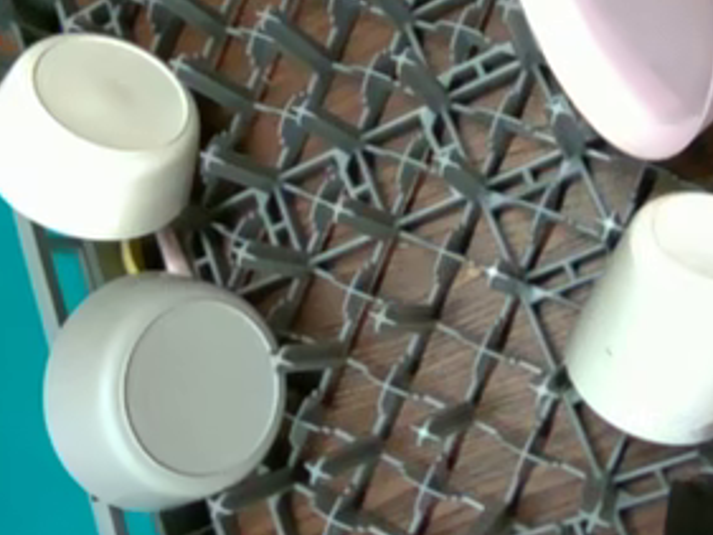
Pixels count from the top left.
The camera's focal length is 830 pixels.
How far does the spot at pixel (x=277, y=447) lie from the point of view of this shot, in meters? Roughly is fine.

Roughly 0.45 m.

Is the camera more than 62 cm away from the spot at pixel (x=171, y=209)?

Nope.

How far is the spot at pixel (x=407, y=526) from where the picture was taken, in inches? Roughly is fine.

Around 17 in.

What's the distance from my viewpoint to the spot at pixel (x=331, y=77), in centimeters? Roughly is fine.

46 cm.

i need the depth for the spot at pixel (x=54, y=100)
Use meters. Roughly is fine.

0.39 m from the camera.

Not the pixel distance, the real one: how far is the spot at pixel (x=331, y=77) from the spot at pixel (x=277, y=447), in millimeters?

approx 206 mm

